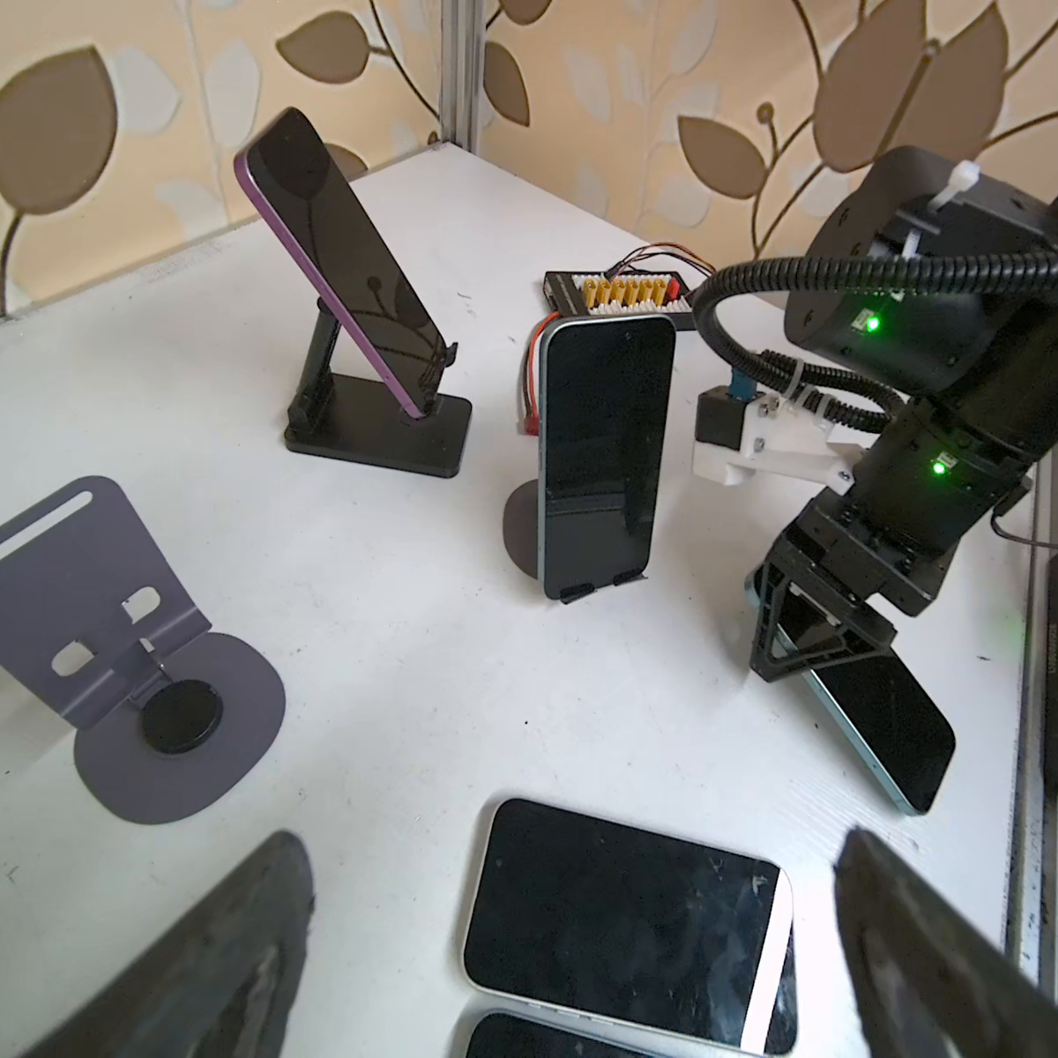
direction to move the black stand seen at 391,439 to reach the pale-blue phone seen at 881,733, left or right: right
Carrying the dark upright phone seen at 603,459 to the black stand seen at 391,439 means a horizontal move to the left in the frame.
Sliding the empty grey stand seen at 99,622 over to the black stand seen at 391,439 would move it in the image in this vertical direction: up.
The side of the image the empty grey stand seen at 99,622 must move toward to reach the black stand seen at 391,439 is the right.
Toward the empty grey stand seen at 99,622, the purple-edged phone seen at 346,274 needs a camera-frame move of 6.4cm left, 15.9cm down and 8.1cm back.
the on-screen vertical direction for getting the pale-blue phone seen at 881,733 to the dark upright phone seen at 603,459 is up
